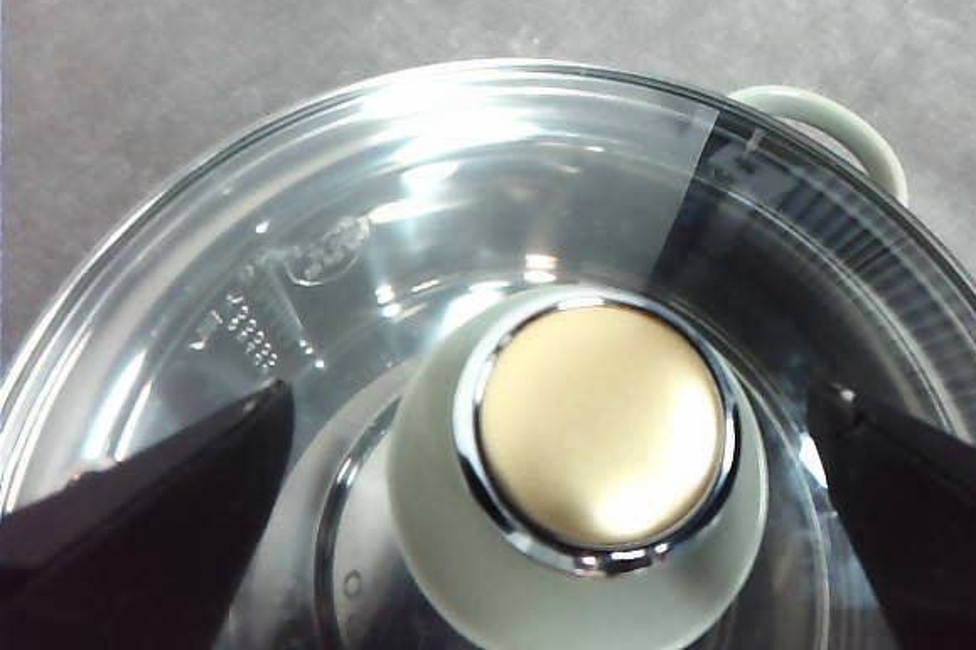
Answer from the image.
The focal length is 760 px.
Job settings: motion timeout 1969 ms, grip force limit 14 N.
How far is the knob at (599, 431) from my fingertips?
Answer: 0.5 in
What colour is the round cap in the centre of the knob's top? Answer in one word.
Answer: Gold
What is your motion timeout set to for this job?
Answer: The motion timeout is set to 1969 ms.
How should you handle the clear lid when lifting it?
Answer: Grip it firmly by the knob and lift it slowly and level, so the lid doesn't slip or knock against anything.
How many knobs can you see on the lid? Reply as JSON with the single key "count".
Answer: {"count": 1}
